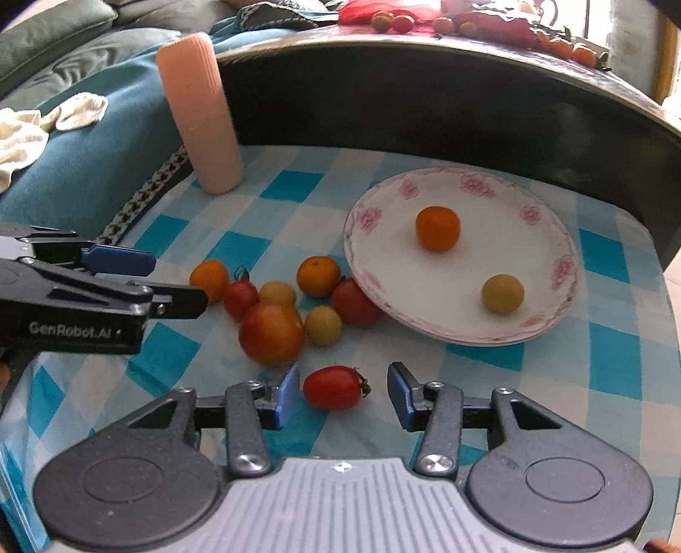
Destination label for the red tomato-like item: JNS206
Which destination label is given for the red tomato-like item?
JNS206
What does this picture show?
Black gripper jaws are held over a table with a blue and white checked cloth, where small round fruits or tomatoes lie beside and on a floral plate.
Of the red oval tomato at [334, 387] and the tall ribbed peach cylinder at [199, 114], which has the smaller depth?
red oval tomato
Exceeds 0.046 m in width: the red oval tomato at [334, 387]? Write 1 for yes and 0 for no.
0
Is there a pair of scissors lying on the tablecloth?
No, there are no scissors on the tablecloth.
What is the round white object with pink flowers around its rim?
It is a plate.
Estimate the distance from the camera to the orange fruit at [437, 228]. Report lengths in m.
0.224
